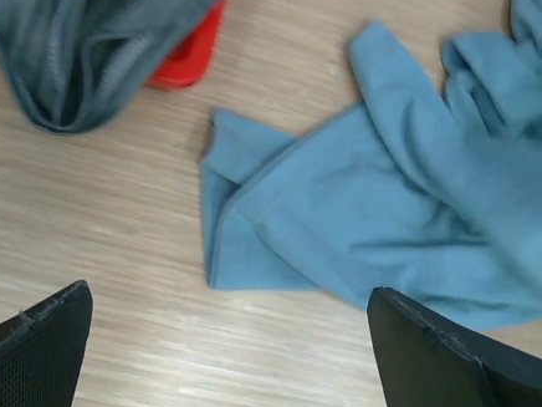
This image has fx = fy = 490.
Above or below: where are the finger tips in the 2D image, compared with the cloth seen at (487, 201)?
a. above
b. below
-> b.
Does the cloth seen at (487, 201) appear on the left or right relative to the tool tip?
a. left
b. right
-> b.
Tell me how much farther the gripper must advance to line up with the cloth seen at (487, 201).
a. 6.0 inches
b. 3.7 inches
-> a.
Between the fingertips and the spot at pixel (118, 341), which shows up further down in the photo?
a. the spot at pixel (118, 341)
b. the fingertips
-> a.
